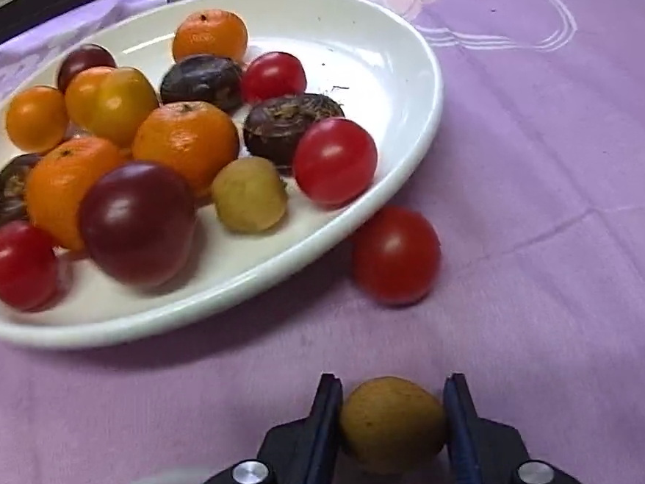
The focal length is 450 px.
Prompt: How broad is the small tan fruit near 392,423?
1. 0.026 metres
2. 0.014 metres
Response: 1.

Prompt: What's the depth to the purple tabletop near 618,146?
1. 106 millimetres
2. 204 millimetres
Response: 2.

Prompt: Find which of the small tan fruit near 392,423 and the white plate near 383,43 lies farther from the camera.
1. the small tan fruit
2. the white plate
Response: 2.

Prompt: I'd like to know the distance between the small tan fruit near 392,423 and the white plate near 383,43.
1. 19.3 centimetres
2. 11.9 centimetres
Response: 1.

